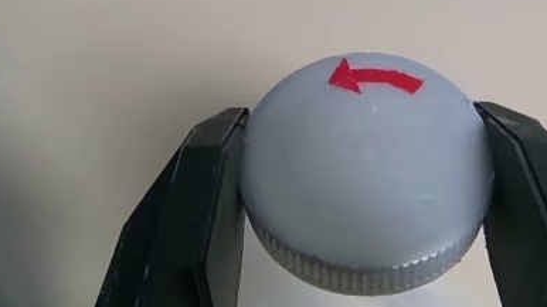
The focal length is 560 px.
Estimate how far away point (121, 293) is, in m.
0.07
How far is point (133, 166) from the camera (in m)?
0.25
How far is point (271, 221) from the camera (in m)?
0.10
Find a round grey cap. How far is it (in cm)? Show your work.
Location: (367, 170)
Endpoints: (241, 174), (493, 174)
Apparent size = 493 - 241 = 252 px
Physical size ≈ 5.0 cm
Distance = focal length * physical size / apparent size = 560 * 5.0 / 252 = 11.1 cm
